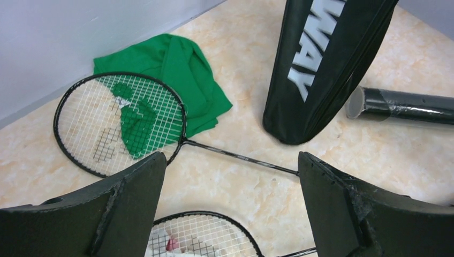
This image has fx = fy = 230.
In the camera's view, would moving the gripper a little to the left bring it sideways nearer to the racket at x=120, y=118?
Yes.

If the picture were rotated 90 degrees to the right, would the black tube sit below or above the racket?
Below.

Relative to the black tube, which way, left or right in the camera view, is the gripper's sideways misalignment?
Left.

